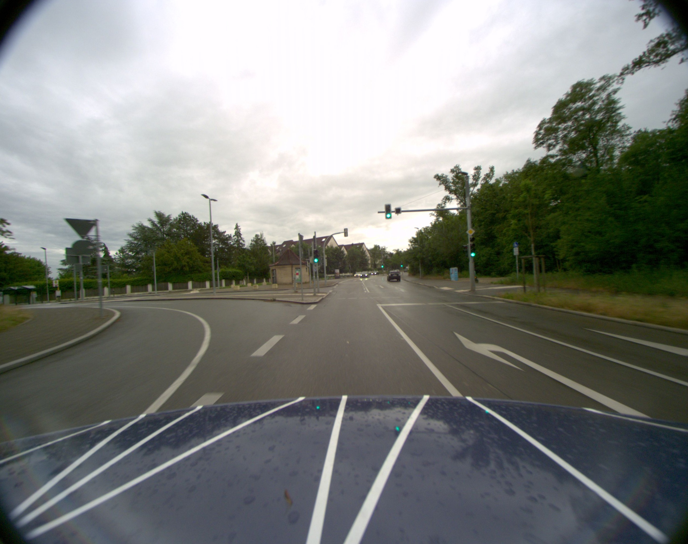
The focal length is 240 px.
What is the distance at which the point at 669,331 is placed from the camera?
18.6 ft

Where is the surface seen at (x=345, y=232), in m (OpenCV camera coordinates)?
(-0.02, -5.24, 29.65)

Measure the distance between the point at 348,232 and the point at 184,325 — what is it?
2417 cm

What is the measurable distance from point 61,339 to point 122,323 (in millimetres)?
2667

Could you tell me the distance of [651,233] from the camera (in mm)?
11737

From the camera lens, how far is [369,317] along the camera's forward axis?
8810 mm

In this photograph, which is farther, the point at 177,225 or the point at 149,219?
the point at 177,225

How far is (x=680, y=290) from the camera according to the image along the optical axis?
9335 mm

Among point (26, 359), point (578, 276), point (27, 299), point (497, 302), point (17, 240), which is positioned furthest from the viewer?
point (27, 299)

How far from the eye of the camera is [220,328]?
7889 mm

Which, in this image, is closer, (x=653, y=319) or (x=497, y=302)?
(x=653, y=319)

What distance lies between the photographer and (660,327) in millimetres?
5923

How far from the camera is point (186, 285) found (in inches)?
1610

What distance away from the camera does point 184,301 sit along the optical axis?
1723 centimetres

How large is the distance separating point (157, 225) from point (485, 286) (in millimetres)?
56813

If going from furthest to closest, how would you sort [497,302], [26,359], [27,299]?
[27,299] → [497,302] → [26,359]

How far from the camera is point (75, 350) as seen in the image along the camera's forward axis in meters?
5.77

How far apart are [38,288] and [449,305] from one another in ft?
180

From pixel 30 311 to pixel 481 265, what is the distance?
3663 cm

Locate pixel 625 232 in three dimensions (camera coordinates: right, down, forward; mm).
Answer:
(13903, -2109, 12002)

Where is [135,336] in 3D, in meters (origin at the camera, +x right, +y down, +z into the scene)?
(-6.09, 1.80, 7.01)

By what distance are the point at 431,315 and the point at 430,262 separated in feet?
93.1

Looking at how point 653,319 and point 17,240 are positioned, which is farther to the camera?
point 17,240
